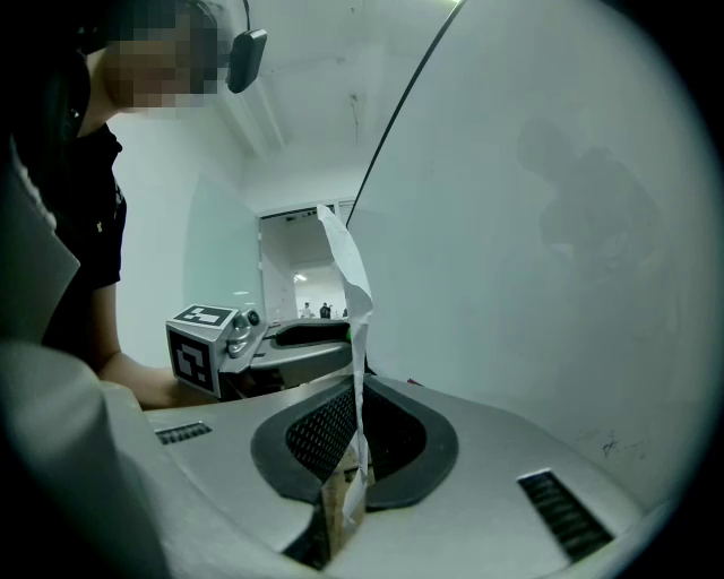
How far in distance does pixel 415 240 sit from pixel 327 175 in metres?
1.98

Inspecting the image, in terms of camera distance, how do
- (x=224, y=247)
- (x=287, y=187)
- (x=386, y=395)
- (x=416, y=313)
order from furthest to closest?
(x=287, y=187)
(x=224, y=247)
(x=416, y=313)
(x=386, y=395)

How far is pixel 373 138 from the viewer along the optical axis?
1904mm

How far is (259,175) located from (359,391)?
8.480 feet

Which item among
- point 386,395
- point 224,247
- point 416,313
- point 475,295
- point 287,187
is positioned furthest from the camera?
point 287,187

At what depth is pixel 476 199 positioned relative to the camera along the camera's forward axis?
0.21 metres

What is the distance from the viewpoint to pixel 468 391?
0.25m

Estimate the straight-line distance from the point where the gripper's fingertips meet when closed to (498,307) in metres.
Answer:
0.22

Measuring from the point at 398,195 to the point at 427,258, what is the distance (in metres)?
0.20

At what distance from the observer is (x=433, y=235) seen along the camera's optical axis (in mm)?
319

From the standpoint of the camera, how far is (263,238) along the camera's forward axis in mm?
1726

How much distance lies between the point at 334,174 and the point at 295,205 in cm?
60.5

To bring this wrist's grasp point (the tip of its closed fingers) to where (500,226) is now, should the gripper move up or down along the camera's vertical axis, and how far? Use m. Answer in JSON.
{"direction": "up", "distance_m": 0.135}

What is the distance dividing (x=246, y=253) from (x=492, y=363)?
186.7 cm

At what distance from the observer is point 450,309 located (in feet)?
0.97

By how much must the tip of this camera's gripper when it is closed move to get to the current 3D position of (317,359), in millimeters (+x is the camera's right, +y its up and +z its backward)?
(-34, -12, -40)

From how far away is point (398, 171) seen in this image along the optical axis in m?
0.40

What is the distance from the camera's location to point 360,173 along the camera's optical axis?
1.86 m

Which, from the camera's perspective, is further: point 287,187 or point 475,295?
point 287,187

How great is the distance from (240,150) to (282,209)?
1180mm

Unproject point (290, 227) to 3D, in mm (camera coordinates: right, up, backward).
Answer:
(-1050, 879, -2304)

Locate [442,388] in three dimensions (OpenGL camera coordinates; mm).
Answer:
(176, -220, -324)

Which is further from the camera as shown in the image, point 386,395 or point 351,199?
point 351,199

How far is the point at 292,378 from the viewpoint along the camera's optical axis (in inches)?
5.64

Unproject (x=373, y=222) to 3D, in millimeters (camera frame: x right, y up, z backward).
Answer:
(42, 242, -603)

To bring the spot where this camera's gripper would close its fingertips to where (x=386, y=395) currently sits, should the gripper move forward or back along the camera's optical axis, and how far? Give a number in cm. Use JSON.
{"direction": "back", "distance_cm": 2.6}

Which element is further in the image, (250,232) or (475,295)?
(250,232)
